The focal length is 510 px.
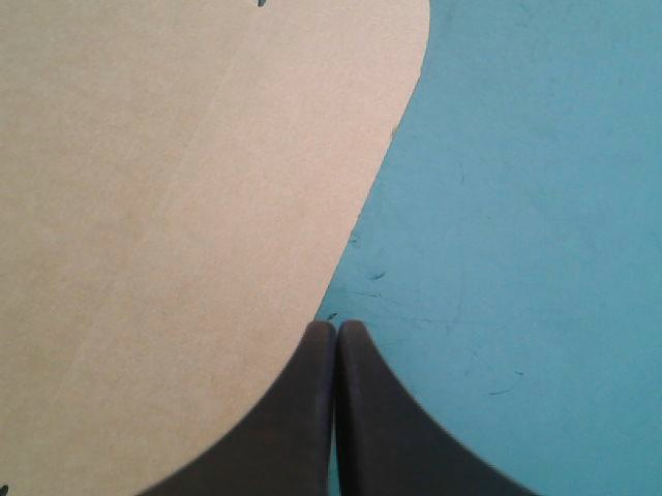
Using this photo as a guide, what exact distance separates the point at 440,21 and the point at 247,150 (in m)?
0.136

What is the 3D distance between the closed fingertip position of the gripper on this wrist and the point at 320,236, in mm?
153

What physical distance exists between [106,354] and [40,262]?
0.058 metres

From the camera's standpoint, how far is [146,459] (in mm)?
247

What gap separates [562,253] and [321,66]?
0.169m

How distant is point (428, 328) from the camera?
0.269 m

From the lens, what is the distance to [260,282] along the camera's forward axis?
0.266 metres

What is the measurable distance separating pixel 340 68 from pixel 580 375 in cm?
21.0

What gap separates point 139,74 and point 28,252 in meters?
0.110

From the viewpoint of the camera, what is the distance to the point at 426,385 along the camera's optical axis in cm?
26.3

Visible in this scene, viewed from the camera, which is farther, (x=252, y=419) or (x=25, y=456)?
(x=25, y=456)

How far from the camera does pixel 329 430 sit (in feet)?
0.277

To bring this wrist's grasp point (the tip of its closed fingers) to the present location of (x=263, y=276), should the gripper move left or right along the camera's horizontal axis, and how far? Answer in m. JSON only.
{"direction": "left", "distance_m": 0.036}

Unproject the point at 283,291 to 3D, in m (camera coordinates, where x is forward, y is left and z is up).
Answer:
(0.266, 0.024, -0.036)

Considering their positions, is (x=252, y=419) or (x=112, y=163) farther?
(x=112, y=163)

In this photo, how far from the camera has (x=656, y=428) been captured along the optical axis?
0.871ft

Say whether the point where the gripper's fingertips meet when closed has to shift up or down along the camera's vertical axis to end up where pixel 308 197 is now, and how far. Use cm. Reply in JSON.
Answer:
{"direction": "up", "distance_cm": 4.6}

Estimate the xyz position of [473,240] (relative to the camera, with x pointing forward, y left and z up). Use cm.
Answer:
(27.9, -7.8, -0.9)

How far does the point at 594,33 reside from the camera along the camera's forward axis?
0.999 ft

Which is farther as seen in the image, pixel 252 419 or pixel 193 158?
pixel 193 158

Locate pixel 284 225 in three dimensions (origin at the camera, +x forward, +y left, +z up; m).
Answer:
(0.273, 0.024, -0.001)

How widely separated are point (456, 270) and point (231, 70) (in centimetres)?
16.6

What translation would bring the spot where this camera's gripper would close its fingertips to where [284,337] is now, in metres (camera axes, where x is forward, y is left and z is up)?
(0.140, 0.024, -0.026)

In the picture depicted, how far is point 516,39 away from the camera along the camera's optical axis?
0.987 feet

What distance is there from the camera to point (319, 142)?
282 millimetres
